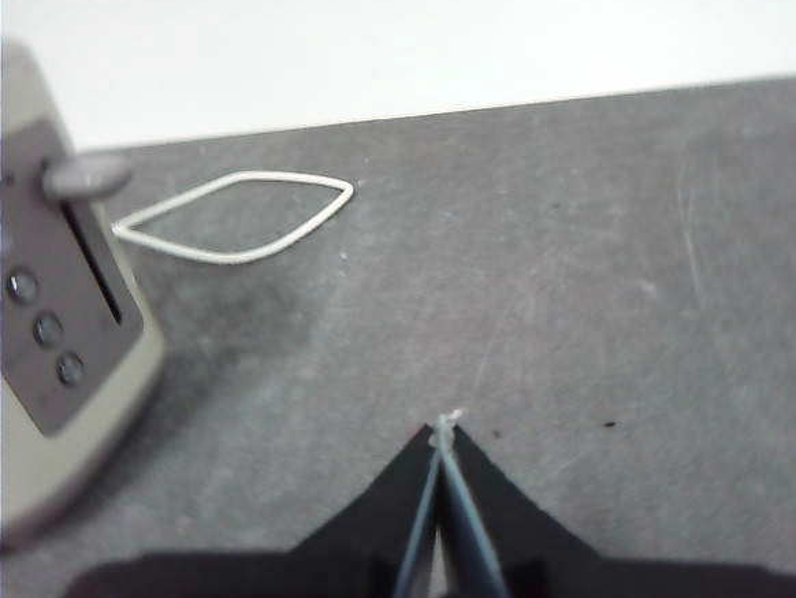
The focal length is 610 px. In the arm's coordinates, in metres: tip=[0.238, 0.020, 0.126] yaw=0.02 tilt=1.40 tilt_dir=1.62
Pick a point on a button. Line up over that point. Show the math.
Button: at (47, 326)
Where the gripper would land: below the picture
Offset right in the picture ≈ -0.171 m
Offset up in the picture ≈ 0.124 m
Picture right, in the arm's axes = (cos(yaw), sin(yaw)) = (cos(0.02), sin(0.02)) = (1.000, 0.020)
Picture up, in the arm's axes = (-sin(yaw), cos(yaw)) = (-0.020, 1.000)
Move = offset right * picture right + offset up * picture up = -0.171 * (1.000, 0.020) + 0.124 * (-0.020, 1.000) = (-0.173, 0.121) m
Goal = tip + move = (0.238, 0.020) + (-0.173, 0.121) = (0.065, 0.141) m
Length of the move = sqrt((-0.173)^2 + 0.121^2) = 0.211 m
Lined up before the move (within 0.02 m)? 0.211 >= 0.02, so no
